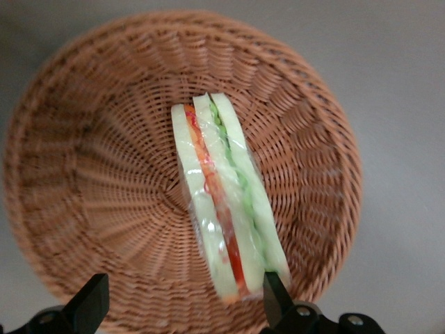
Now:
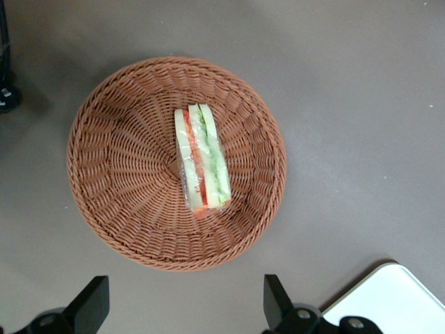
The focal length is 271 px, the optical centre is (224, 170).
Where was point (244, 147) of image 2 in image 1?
[283, 156]
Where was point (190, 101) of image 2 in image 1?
[193, 89]
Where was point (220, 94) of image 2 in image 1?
[241, 73]
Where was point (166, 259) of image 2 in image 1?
[177, 333]
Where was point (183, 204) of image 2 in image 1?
[196, 247]
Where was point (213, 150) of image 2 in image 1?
[244, 173]
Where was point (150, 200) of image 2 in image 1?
[146, 244]
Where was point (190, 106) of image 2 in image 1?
[195, 99]
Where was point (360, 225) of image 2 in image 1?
out of view
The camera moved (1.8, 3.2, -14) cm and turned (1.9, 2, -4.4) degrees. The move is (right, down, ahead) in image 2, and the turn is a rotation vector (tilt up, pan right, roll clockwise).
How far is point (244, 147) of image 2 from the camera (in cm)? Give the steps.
Match in image 1: (283, 156)
Lens distortion: small
With the camera's turn undone = (283, 156) rotated by (-1.9, -2, 4.4) degrees = (274, 169)
Parallax in x = 274 - 244 = 30 px
Pixels from centre = 274 - 224 = 50 px
Depth = (focal length * move right - pixels from centre * move ahead) / parallax = (271 * 1.8 - 50 * (-14)) / 30 = (487.8 - (-700)) / 30 = 1187.8 / 30 = 39.6 cm
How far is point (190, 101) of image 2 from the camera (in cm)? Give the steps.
Match in image 1: (193, 89)
Lens distortion: small
With the camera's turn undone = (193, 89) rotated by (-1.9, -2, 4.4) degrees = (190, 96)
Parallax in y = 96 - 101 = -5 px, too small to triangulate
Estimated depth ~ 37.5 cm
